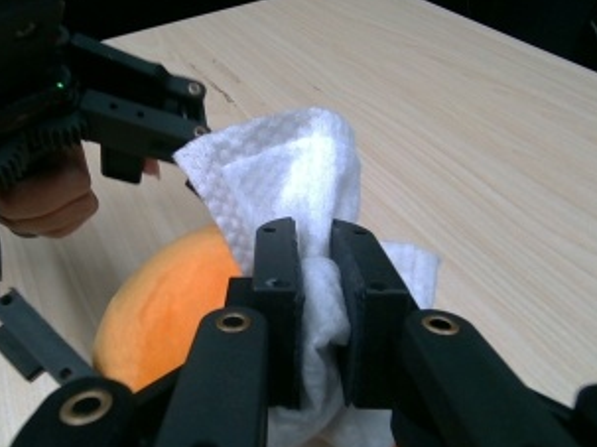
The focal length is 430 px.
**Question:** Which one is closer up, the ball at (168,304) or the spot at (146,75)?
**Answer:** The ball at (168,304).

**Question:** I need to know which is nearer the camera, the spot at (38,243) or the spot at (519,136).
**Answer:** The spot at (38,243).

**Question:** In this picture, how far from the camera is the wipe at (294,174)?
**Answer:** 13.0 cm.

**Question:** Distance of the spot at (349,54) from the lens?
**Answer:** 46.4 cm.

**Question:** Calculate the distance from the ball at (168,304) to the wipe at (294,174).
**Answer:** 5.3 cm.

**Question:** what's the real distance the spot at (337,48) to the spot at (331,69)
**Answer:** 5.0 cm.

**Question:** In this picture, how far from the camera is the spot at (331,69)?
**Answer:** 43.9 cm.

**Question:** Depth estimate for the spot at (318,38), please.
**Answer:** 48.7 cm.

